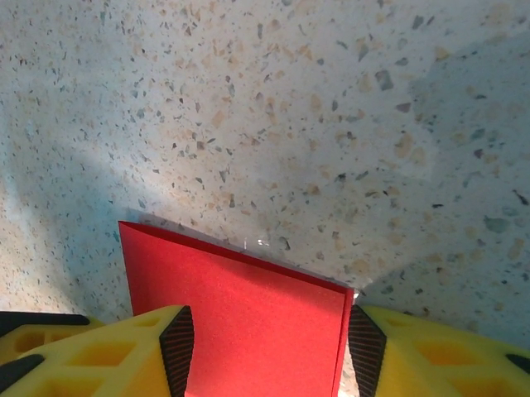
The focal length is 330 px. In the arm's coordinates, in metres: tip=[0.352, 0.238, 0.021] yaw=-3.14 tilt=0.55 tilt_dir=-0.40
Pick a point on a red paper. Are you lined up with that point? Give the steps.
Red paper: pixel (271, 322)
Spot straight below the gripper: (284, 306)
Gap right in the image ≈ -0.005 m
Gap up in the image ≈ -0.008 m
Image right, in the arm's axes = (cos(yaw), sin(yaw)) = (cos(-3.14), sin(-3.14)) = (-1.000, -0.002)
Image up, in the arm's axes = (-sin(yaw), cos(yaw)) = (0.002, -1.000)
Move = gap right × image right + gap up × image up = -0.005 × (-1.000, -0.002) + (-0.008) × (0.002, -1.000) = (0.005, 0.008) m
Target = tip + move = (0.352, 0.238) + (0.005, 0.008) = (0.357, 0.246) m
Distance to move = √(0.005² + 0.008²) = 0.009 m
Lined up (within 0.02 m)? 0.009 < 0.02, so yes
